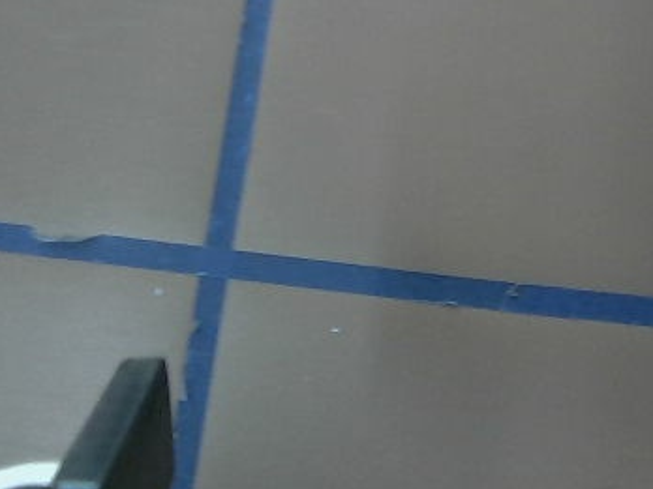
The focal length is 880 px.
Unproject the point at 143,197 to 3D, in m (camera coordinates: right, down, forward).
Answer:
(-0.062, -0.016, 0.299)

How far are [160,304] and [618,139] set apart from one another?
163 millimetres

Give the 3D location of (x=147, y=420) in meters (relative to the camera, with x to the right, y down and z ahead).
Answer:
(-0.027, 0.026, 0.136)

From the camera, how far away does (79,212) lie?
30.0 centimetres

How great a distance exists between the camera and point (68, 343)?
0.30 m

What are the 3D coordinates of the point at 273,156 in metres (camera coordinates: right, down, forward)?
(-0.018, -0.030, 0.297)

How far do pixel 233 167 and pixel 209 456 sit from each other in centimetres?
9.5

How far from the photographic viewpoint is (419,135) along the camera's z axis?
0.965 feet

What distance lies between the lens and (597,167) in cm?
29.0

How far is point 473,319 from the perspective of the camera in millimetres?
290

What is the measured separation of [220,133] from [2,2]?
0.295ft

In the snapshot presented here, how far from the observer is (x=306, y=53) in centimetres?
29.8

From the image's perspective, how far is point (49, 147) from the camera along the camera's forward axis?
30.2 centimetres

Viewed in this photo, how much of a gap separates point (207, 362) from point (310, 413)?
38mm

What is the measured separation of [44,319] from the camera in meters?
0.30

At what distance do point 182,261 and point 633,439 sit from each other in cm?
15.9

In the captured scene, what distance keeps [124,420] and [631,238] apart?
0.678 feet

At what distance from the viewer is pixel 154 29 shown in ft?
0.99
